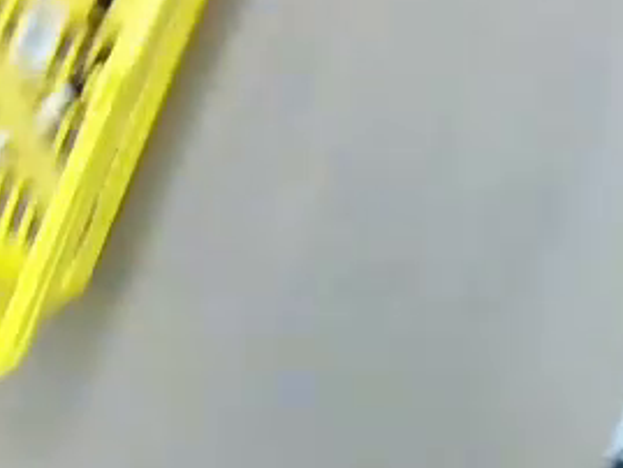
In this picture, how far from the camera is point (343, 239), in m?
0.505m.

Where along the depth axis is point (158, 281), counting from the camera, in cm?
50.5cm.

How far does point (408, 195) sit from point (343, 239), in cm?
4.7cm.

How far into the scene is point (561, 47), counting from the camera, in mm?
510mm.

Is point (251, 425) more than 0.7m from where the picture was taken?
No.

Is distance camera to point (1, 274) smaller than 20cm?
No.

